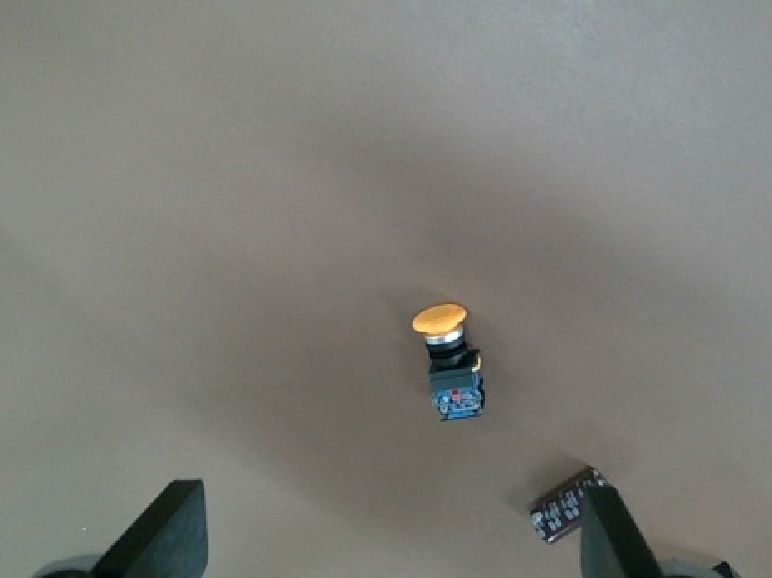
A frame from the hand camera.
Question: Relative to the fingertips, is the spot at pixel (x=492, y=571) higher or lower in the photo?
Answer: Lower.

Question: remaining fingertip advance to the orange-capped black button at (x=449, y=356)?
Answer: 11.5 inches.

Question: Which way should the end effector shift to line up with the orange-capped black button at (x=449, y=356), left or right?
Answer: Right.

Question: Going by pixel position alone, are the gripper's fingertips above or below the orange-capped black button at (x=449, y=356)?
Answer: Below.

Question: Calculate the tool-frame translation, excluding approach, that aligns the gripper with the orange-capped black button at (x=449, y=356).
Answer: Right 0.7 inches, down 1.5 inches.

